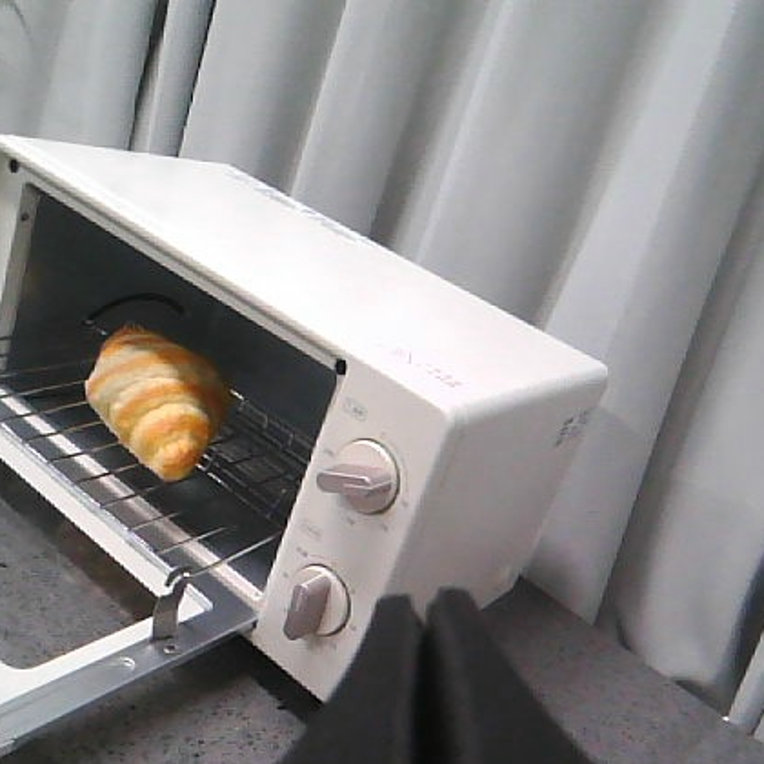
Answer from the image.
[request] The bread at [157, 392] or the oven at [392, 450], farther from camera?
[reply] Looks like the bread.
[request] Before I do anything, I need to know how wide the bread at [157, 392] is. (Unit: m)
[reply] 0.084 m wide.
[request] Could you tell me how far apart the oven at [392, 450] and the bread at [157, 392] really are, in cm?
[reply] 17.1 cm or so.
